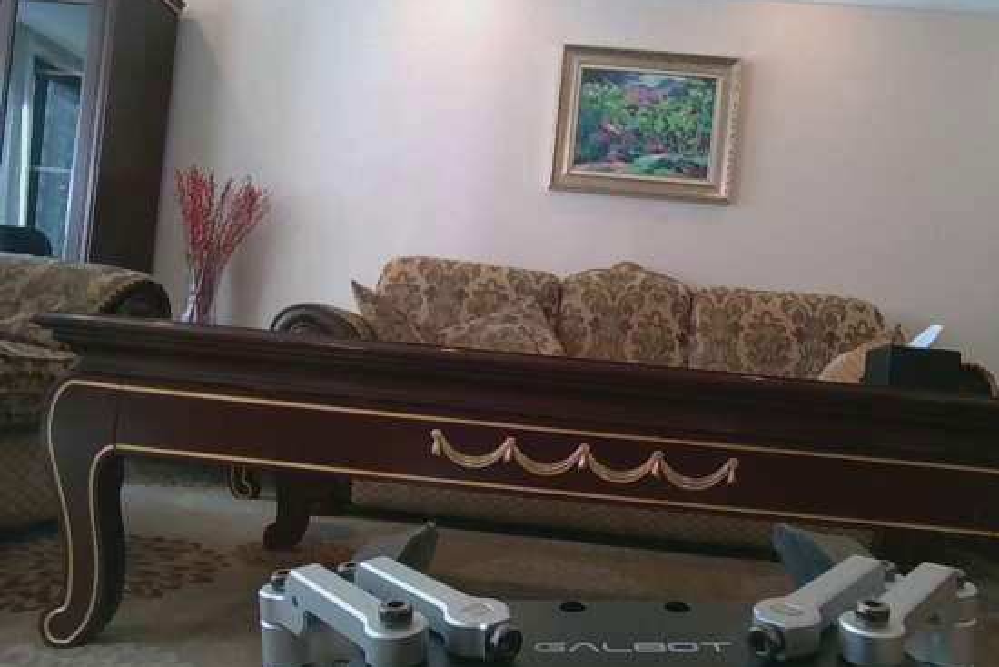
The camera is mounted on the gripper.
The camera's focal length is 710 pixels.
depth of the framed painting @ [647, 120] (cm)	317.6
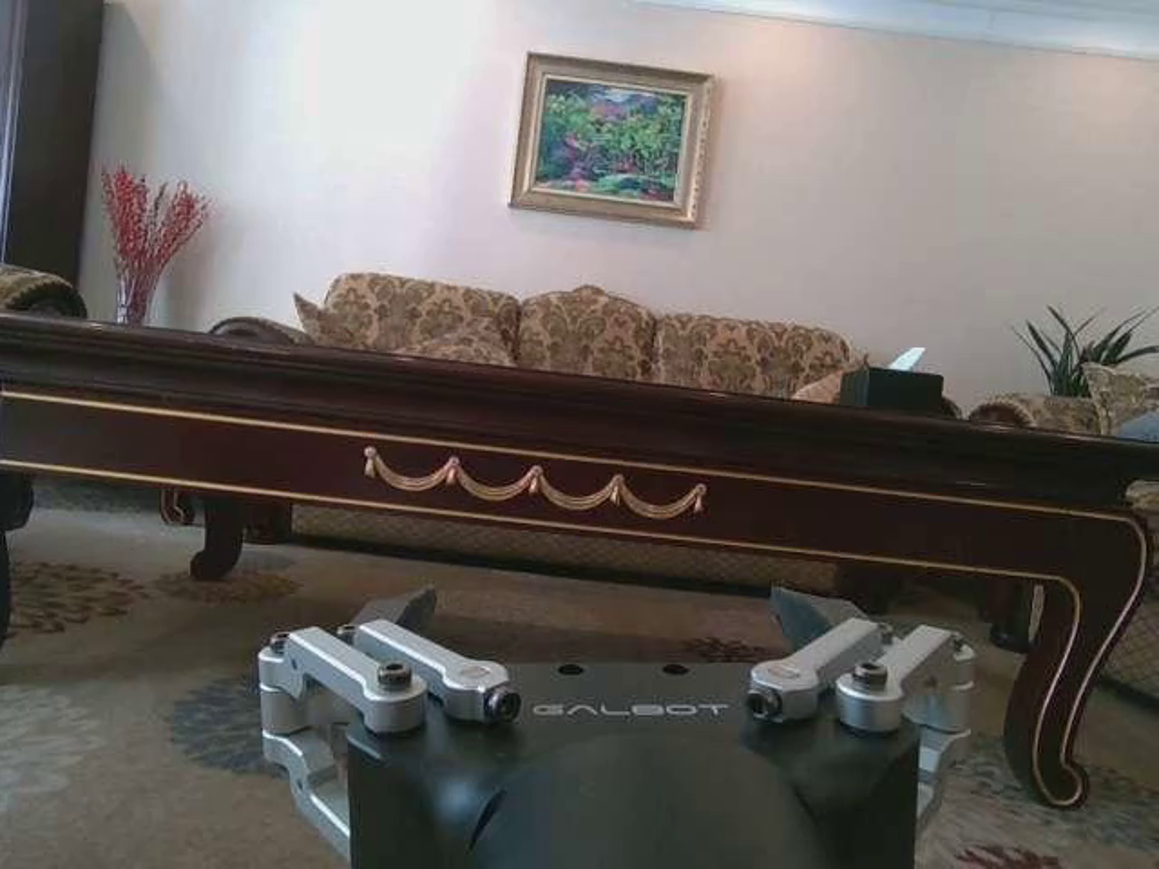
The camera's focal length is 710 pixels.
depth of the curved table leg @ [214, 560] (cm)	166.0
